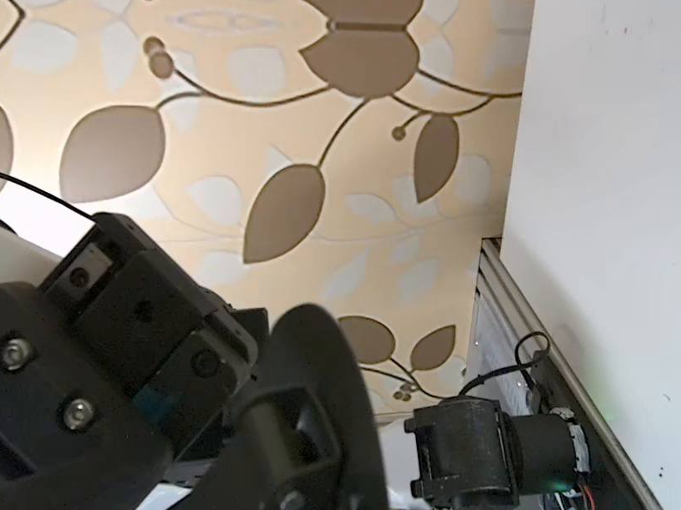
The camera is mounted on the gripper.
**Measure how far the spot at 403,369 and the spot at 619,344 are from each other. Measure in inches. Format: JSON**
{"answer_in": 17.6}

**distance camera the spot at 617,387
Measure in inches. Format: JSON**
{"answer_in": 17.4}

**Tell which is farther away: the spot at 619,344 or the spot at 229,66. Format: JSON**
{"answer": "spot at 229,66"}

**How far would I have to move to get from the spot at 617,387 to the spot at 592,305 in a straight line (inches)? Format: JSON**
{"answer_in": 2.6}

**What is the depth value of the spot at 678,231 (inches)? Format: JSON**
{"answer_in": 14.1}

**Let me know whether the spot at 403,369 is farther from the camera than 20 inches. Format: JSON**
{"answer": true}

**How far into the scene is the spot at 592,305, counting from the camera (inches)? Format: JSON**
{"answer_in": 18.6}

